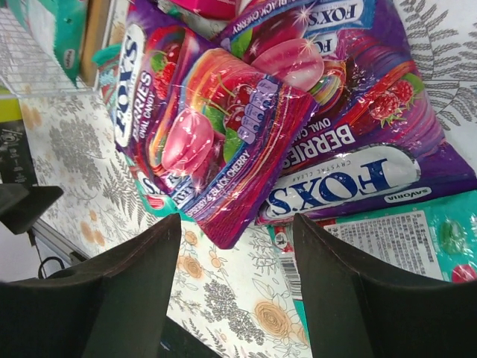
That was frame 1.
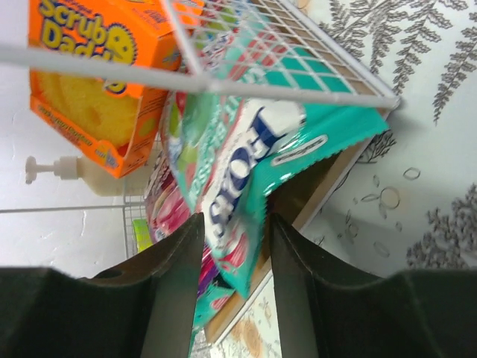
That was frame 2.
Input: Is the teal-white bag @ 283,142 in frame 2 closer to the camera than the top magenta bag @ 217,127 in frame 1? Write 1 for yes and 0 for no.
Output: 1
